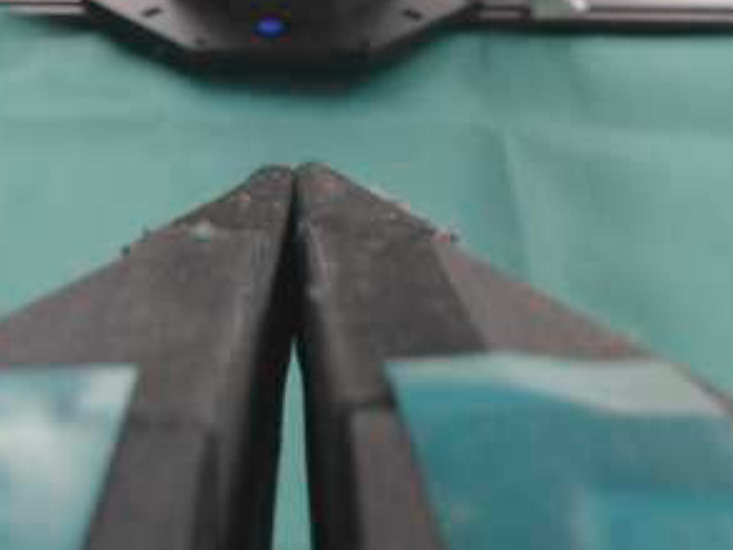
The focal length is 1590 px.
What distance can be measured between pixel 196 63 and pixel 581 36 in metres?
0.195

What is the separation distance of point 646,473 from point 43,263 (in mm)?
576

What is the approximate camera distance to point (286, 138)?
2.316ft

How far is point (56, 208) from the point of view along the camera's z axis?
65.8 cm

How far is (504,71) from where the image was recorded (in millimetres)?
762

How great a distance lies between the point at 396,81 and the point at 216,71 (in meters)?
0.085

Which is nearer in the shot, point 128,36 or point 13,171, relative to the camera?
point 13,171

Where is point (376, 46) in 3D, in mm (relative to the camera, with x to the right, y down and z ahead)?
(5, -107, 740)

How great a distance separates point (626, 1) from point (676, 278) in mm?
715

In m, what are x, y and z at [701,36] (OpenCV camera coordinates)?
(0.166, -0.119, 0.796)

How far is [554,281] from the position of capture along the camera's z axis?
634 millimetres

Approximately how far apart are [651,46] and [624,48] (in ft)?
0.045

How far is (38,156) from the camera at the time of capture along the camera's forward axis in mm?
687

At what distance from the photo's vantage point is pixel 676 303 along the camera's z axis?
0.145 m

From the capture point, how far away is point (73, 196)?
665 mm

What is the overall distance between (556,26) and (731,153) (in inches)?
4.92

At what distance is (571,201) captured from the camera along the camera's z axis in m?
0.678

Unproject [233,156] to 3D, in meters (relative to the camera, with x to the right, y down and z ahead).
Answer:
(-0.058, -0.052, 0.693)

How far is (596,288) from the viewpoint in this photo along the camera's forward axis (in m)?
0.629
